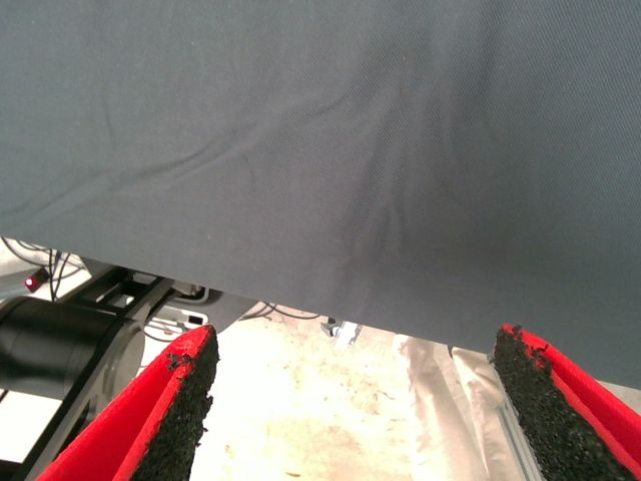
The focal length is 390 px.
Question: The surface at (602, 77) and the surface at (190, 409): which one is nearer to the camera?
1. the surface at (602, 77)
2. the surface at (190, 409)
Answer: 2

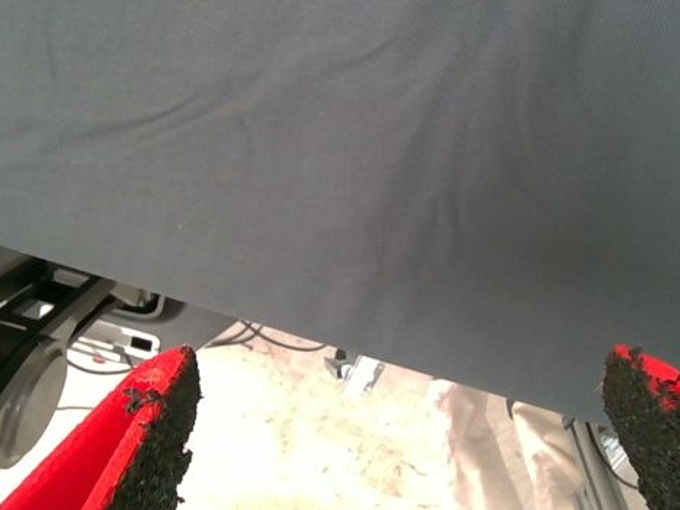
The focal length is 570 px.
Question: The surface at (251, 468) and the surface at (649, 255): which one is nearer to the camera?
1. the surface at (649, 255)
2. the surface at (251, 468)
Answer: 1

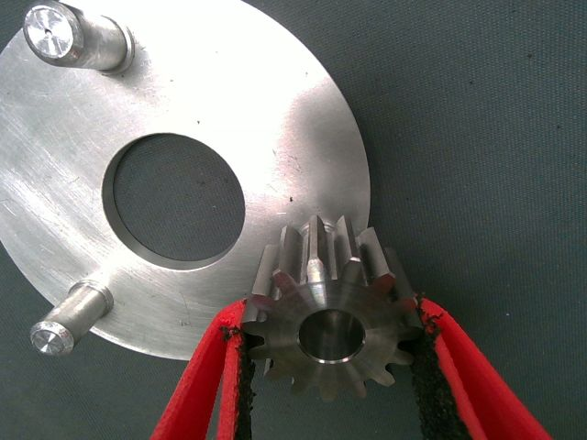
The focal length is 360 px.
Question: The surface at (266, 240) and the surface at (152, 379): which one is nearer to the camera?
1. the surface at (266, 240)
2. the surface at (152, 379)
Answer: 1

